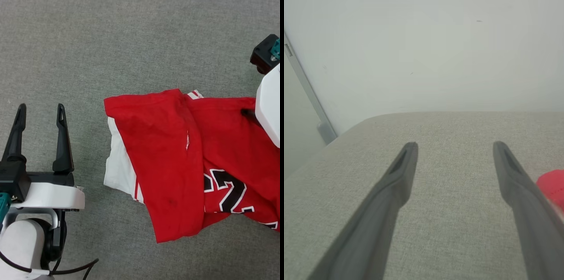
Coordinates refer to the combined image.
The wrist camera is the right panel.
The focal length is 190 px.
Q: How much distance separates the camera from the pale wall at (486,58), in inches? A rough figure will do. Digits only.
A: 19
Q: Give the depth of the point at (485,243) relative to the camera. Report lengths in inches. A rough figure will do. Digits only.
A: 7
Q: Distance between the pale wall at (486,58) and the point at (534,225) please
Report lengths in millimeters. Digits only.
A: 496
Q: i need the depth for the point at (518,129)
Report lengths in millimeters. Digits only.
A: 297
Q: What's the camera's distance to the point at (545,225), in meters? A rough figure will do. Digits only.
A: 0.05
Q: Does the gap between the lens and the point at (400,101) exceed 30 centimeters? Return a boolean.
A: True
